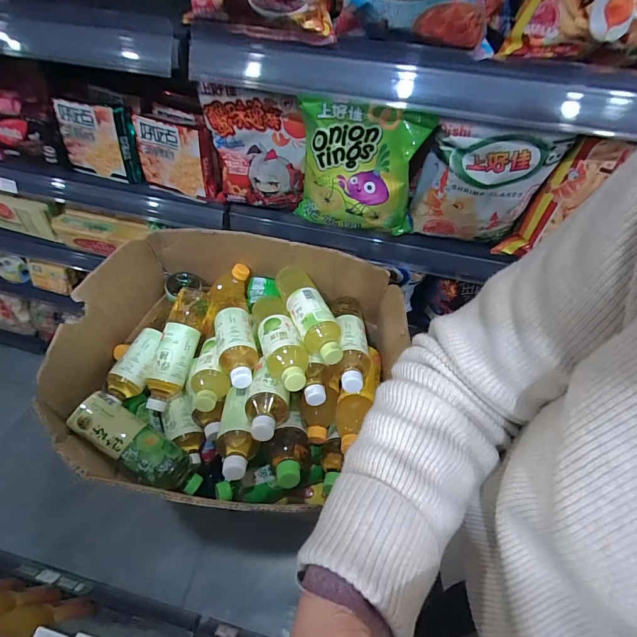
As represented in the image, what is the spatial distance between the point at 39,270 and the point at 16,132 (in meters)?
0.518

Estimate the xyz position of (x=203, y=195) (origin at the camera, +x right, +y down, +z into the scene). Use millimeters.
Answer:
(-197, -211, 626)

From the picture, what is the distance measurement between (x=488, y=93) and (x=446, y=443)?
1.202 ft

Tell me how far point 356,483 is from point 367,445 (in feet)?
0.102

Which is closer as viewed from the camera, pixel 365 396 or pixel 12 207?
pixel 365 396

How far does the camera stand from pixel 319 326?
0.533 meters

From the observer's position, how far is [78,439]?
1.689 ft

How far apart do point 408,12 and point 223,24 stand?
0.673 feet

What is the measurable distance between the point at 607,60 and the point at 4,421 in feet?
5.551

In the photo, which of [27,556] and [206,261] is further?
[27,556]

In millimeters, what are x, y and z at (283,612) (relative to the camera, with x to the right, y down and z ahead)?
(-95, 804, 994)

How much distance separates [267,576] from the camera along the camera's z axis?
104.1 centimetres

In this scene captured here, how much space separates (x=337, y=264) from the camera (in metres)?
0.631

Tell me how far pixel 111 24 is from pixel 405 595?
24.64 inches

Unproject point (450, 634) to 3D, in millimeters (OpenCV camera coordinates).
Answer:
(121, 290, 334)

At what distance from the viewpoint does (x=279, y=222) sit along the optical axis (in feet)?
2.036

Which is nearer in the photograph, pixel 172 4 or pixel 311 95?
pixel 311 95

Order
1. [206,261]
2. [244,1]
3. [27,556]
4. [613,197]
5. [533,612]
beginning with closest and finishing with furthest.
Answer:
[613,197] → [533,612] → [244,1] → [206,261] → [27,556]

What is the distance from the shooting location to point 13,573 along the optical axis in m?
0.919

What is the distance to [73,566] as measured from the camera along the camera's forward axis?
102.2cm

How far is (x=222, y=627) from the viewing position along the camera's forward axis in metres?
0.918

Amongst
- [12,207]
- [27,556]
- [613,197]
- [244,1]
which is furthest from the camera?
[27,556]

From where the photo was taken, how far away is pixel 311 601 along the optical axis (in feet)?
0.570
